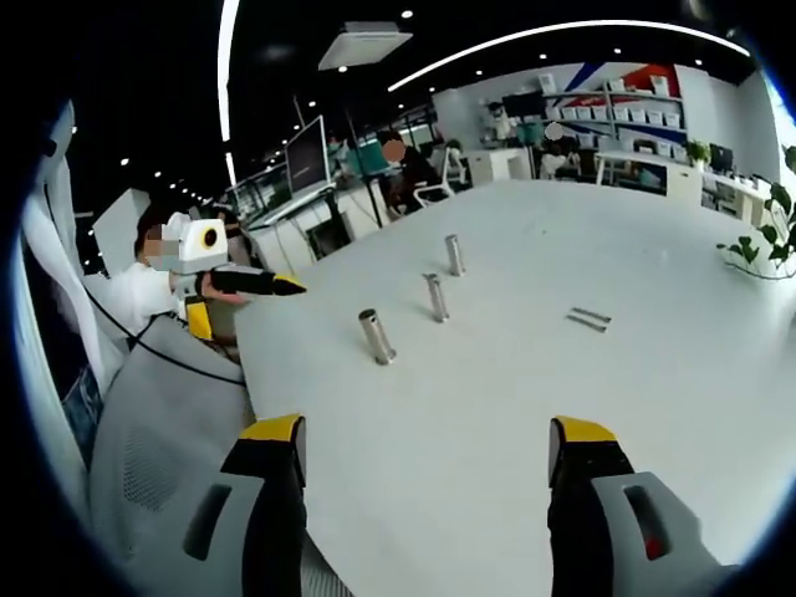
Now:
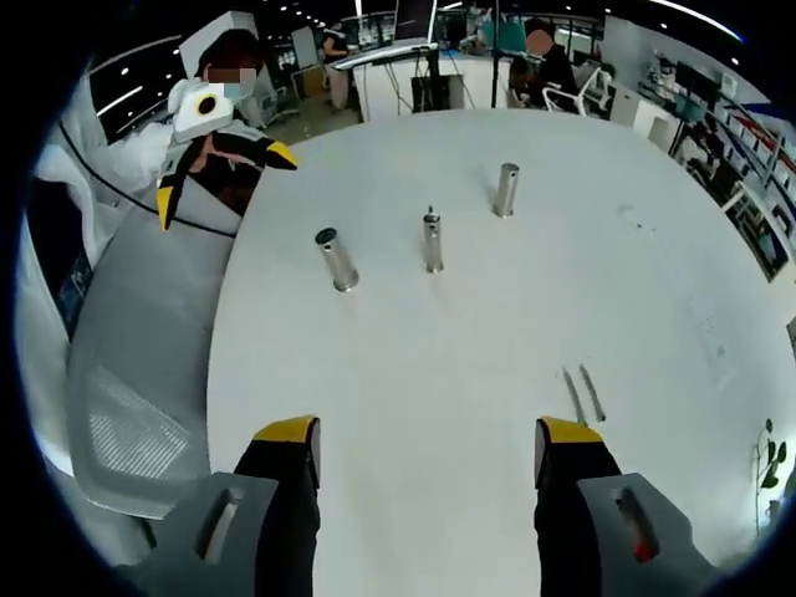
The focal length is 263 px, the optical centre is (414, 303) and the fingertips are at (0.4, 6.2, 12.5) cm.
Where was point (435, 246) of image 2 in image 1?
[440, 298]
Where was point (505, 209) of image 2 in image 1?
[460, 269]
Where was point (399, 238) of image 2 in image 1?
[404, 310]
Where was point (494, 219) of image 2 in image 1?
[456, 278]
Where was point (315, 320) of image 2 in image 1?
[377, 391]
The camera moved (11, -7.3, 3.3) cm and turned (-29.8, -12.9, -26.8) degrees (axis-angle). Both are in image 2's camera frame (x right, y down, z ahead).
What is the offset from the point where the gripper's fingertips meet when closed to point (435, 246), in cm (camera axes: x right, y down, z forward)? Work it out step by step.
Same point in image 1: (440, 298)
Lens distortion: small
Corrected for the turn = (440, 298) rotated by (29.8, 12.9, 26.8) degrees = (546, 179)
Shift in x = 546 − 435 = 111 px
Pixels from centre = 546 − 414 = 132 px
Depth = (focal length × move right − pixels from centre × move ahead) ÷ shift = (263 × 11 − 132 × 3.3) ÷ 111 = (2893 − 435.6) ÷ 111 = 2457.4 ÷ 111 = 22.1 cm
Right of the camera = (x − centre x) × depth ÷ focal length = (435 − 414) × 22.1 ÷ 263 = 1.8 cm
Down from the camera = (y − centre y) × depth ÷ focal length = (246 − 303) × 22.1 ÷ 263 = -4.8 cm
Offset = (right, down, depth) − fingertips = (1.8, -4.8, 22.1) − (0.4, 6.2, 12.5) = (1.4, -11.0, 9.6) cm
Would the fingertips close on that exact spot? no
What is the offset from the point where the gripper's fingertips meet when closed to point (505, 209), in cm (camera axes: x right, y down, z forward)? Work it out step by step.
Same point in image 1: (460, 269)
Lens distortion: too large to triangulate
Depth by eye ≈ 28.0 cm
Right of the camera ≈ 10.6 cm
Down from the camera ≈ -11.0 cm
Offset = (right, down, depth) − fingertips = (10.6, -11.0, 28.0) − (0.4, 6.2, 12.5) = (10.2, -17.2, 15.5) cm
Would the fingertips close on that exact spot? no
